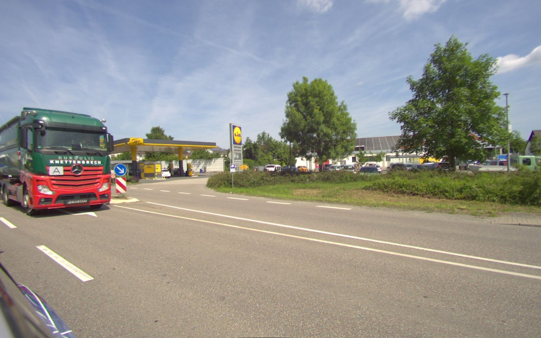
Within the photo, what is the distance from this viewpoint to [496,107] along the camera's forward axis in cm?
1687

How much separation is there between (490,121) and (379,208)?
11.9 meters

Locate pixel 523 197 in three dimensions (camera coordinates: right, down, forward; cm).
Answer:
(1034, 114, 1130)

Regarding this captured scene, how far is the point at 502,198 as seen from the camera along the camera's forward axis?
11744mm

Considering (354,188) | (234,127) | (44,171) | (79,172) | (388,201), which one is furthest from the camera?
(234,127)

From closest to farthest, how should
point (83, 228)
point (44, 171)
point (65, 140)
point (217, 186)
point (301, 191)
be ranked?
1. point (83, 228)
2. point (44, 171)
3. point (65, 140)
4. point (301, 191)
5. point (217, 186)

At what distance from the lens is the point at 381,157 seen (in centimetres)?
6459

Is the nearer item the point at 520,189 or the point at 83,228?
the point at 83,228

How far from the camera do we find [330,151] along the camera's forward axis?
20.1 m

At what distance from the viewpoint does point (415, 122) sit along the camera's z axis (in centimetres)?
1944

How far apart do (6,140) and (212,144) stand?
39953 millimetres

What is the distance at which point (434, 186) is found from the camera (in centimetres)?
1393

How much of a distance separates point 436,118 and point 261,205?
13.1 m

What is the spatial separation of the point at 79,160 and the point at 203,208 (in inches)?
200

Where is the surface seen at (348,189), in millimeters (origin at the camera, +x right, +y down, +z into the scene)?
(4737, 1231, 16281)

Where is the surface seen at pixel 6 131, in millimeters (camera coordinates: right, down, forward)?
(-11430, -1545, 12386)

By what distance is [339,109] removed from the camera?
21.8 m

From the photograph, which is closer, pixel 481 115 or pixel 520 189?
pixel 520 189

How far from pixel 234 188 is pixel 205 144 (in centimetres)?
3045

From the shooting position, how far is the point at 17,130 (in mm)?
11098

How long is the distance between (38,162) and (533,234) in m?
14.5

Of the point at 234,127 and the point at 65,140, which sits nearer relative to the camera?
the point at 65,140

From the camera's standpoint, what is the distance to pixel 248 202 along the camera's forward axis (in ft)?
45.3
